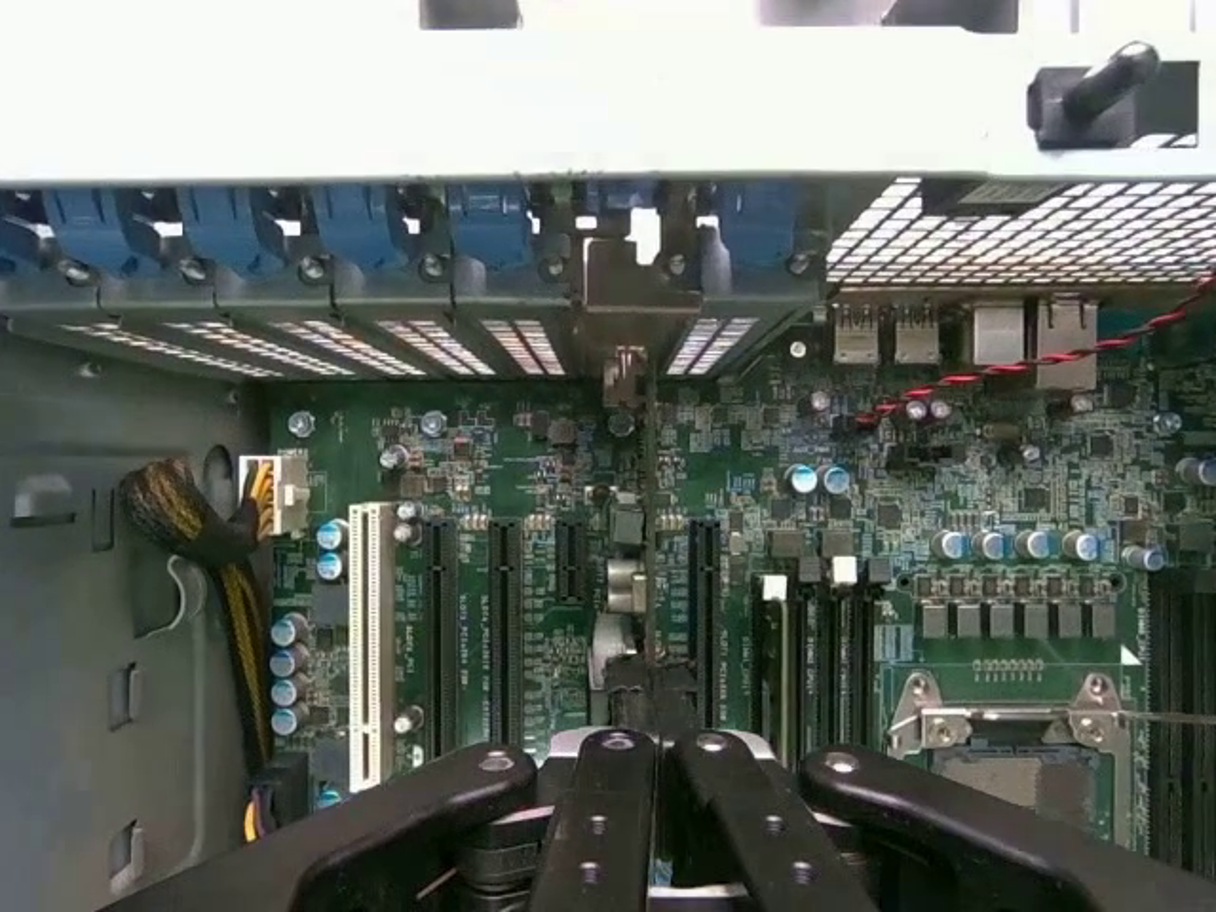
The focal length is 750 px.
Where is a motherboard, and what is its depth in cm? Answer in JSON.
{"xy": [922, 584], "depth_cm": 23.2}
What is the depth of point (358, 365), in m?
0.201
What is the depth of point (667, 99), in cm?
8.4
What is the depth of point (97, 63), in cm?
8.3
